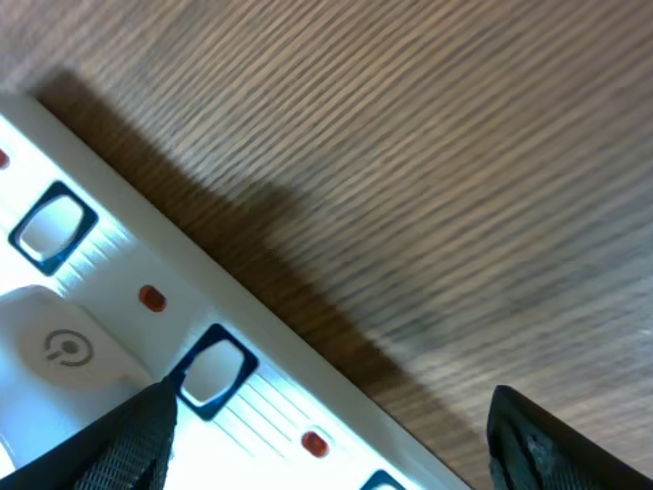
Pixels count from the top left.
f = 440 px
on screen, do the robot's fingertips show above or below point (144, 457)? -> above
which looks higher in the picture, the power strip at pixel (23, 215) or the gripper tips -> the power strip at pixel (23, 215)
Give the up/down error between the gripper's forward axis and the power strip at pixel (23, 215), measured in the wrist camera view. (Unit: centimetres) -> up by 3.1 centimeters
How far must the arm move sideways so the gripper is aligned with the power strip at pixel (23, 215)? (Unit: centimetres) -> left by 7.9 centimeters
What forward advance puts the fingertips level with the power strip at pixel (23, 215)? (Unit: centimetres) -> around 3.3 centimeters
